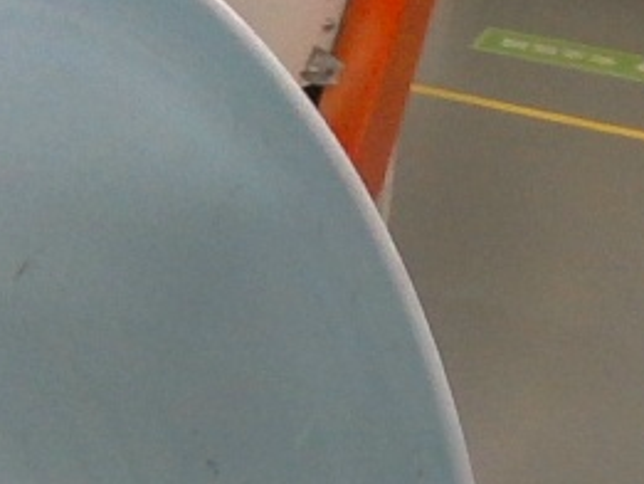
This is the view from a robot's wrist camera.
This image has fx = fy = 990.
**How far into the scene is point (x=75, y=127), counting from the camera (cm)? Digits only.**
12.9

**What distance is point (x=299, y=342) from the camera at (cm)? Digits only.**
10.9

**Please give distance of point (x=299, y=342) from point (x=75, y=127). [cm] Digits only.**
4.3

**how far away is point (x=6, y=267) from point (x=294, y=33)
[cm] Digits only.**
118.0

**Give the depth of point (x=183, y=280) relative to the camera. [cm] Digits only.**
11.9

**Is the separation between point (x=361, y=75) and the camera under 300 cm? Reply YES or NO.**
YES

